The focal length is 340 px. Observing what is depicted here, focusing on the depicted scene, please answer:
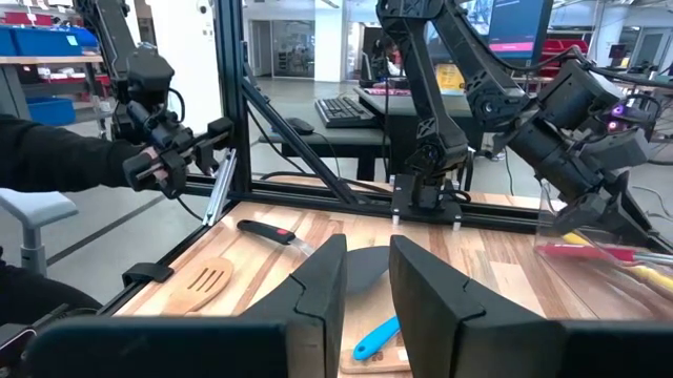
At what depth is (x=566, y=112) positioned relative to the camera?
41.8 cm

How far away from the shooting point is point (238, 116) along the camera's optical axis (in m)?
0.620

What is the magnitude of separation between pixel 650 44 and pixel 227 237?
18.548 feet

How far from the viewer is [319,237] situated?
563 mm

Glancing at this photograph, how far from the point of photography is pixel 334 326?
7.4 cm

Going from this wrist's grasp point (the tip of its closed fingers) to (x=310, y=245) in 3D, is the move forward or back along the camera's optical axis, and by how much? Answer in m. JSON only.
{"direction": "forward", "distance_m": 0.416}

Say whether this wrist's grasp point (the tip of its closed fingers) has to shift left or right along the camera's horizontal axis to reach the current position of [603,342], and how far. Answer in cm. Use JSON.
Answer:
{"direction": "right", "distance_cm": 1.7}

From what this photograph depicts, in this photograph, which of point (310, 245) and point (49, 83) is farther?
point (49, 83)

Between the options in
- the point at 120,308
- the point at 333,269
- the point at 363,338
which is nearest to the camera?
the point at 333,269

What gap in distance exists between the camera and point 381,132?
0.981 metres

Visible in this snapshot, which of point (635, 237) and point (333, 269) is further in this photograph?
point (635, 237)

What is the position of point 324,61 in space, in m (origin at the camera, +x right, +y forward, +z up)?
(-0.178, 5.010, 1.890)

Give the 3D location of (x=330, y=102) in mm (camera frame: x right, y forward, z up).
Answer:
(-21, 1245, 319)

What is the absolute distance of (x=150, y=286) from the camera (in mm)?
435

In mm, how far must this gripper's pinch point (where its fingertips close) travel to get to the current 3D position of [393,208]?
524

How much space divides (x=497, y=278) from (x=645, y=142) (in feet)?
0.789

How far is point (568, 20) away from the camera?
4.546 meters

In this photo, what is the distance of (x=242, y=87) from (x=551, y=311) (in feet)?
1.882

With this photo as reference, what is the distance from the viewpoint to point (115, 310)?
0.393 meters

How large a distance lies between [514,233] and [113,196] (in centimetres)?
281.0

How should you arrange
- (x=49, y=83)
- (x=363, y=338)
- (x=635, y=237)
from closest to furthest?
(x=363, y=338), (x=635, y=237), (x=49, y=83)

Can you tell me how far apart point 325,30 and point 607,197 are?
502.7 cm

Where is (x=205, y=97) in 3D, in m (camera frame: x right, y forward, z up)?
(-1.495, 3.895, 1.063)

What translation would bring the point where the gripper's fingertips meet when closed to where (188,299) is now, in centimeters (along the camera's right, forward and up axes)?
(-18.7, 29.8, -11.3)

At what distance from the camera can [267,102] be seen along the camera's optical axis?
2.023 ft

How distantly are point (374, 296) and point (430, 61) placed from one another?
406 millimetres

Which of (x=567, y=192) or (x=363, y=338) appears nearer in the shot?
(x=363, y=338)
